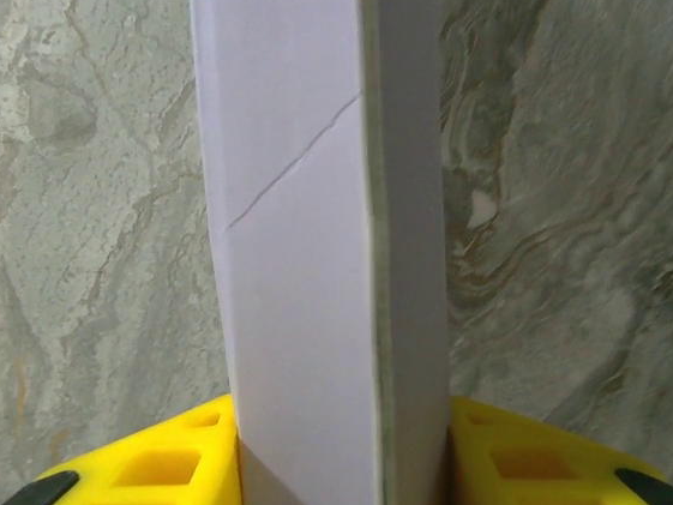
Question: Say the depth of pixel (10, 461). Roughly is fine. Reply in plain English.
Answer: The z-distance from the camera to pixel (10, 461) is 22 cm.

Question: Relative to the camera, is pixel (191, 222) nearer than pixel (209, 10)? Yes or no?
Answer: no

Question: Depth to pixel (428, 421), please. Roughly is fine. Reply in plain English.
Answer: The z-distance from the camera to pixel (428, 421) is 7 cm.

